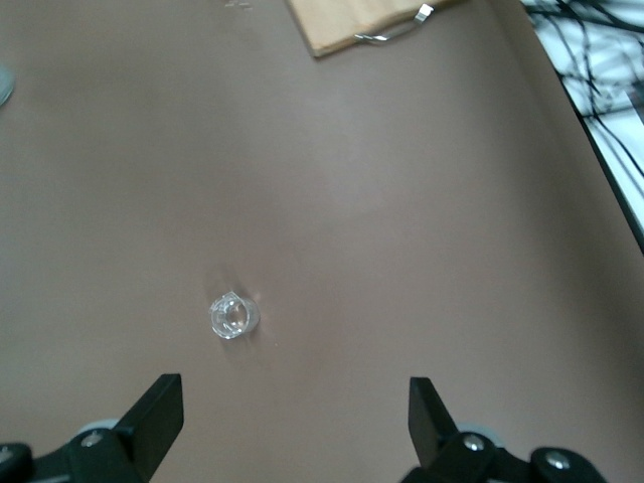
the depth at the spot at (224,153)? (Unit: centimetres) 54.1 cm
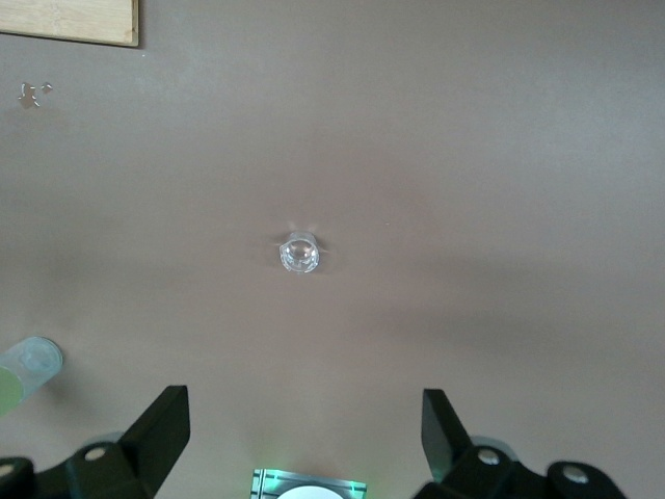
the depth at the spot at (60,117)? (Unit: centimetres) 53.8 cm
